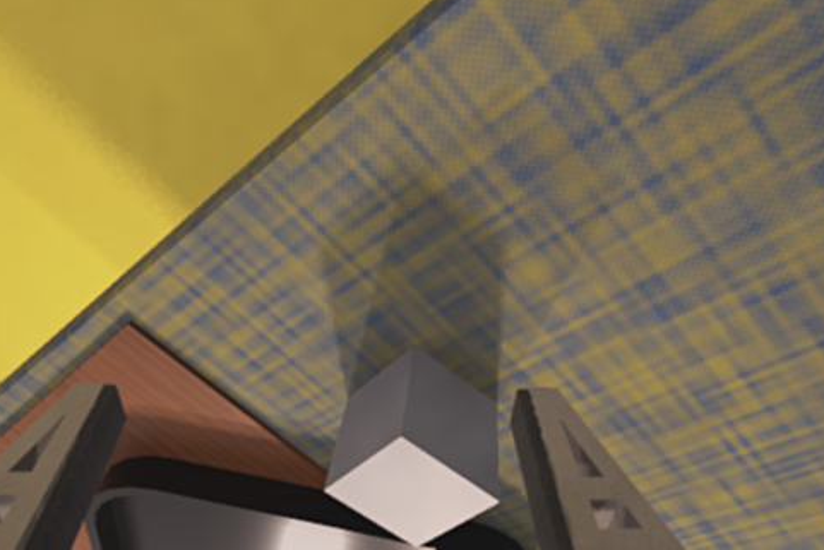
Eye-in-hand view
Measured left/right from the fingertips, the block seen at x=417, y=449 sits 2.2 centimetres right.
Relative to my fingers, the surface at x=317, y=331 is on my left.
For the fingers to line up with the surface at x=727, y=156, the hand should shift 10.3 centimetres right.
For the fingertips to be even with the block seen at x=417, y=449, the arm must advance 4.4 centimetres.
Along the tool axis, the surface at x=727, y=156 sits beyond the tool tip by 7.4 centimetres.
